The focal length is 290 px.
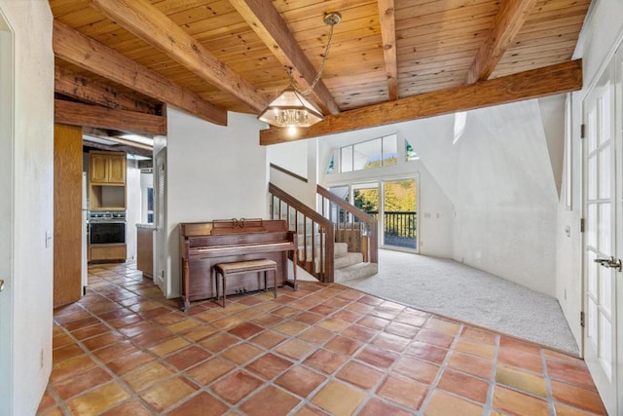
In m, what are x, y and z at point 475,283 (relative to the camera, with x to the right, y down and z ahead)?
(2.53, 1.16, 4.40)

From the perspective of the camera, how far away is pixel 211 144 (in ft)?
13.2

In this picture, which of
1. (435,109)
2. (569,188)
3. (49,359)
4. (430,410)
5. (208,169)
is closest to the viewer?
(430,410)

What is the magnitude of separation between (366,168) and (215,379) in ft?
23.2

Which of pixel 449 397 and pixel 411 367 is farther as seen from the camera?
pixel 411 367

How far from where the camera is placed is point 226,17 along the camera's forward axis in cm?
225

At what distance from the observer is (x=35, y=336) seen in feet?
5.55

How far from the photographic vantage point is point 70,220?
3654 mm

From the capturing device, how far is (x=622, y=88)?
1.50 meters

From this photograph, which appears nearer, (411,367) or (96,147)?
(411,367)

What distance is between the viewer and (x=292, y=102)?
7.95 ft

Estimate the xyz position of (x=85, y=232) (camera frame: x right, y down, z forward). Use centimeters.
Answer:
(-310, 33, 391)

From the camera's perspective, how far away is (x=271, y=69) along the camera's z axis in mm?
3113

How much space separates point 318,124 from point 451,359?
316cm

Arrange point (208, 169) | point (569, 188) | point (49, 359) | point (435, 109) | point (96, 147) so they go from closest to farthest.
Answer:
point (49, 359) → point (569, 188) → point (435, 109) → point (208, 169) → point (96, 147)

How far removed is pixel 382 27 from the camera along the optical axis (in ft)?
6.82

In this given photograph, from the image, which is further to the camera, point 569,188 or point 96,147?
point 96,147

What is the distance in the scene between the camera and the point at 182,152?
3.79 metres

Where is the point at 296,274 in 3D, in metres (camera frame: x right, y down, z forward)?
(-0.22, 0.98, 4.21)

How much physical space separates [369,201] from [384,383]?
6.55 meters

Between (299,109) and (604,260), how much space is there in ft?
7.42

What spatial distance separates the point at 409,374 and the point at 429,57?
9.21ft

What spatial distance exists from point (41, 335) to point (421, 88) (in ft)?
13.7
